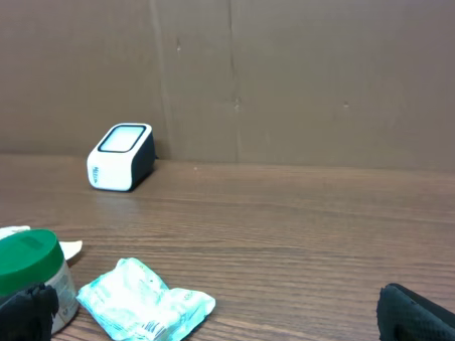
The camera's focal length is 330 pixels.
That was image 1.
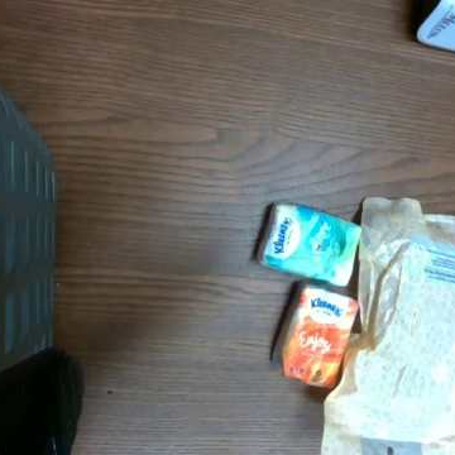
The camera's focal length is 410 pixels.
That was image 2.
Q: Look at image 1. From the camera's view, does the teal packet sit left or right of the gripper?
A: Left
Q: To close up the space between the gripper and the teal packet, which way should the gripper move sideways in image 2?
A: Right
